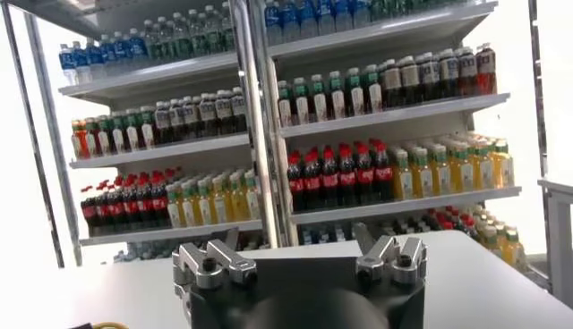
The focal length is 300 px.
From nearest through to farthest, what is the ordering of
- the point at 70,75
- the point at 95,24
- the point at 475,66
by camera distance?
1. the point at 475,66
2. the point at 70,75
3. the point at 95,24

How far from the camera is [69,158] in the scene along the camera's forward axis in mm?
2077

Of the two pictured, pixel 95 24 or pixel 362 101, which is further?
pixel 95 24

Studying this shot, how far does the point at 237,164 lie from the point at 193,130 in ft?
1.127

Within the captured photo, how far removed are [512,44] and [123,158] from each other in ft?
6.183

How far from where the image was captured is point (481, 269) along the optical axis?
46.3cm

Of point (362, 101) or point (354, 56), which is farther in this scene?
point (354, 56)

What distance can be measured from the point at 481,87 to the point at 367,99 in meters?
0.427

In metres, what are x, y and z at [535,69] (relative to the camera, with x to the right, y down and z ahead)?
(0.824, -0.334, 0.975)

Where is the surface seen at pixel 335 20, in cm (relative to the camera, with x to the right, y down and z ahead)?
(19.2, -61.6, 121.2)

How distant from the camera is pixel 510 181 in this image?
3.635ft

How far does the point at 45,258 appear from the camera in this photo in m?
2.155

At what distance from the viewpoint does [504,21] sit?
4.458ft

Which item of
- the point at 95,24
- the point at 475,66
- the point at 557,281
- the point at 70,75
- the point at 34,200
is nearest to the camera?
the point at 557,281

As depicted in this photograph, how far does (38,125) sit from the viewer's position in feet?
6.818

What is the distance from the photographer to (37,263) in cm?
216.5

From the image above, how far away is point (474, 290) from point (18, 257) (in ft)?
9.604

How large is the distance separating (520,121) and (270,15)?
4.133ft

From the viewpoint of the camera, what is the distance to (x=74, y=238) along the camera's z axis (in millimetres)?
2116

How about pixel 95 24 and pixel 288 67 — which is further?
pixel 95 24

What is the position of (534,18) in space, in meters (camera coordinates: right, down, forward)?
(0.811, -0.498, 0.965)

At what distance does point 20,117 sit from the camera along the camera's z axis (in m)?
2.077

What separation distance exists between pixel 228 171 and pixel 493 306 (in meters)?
1.192
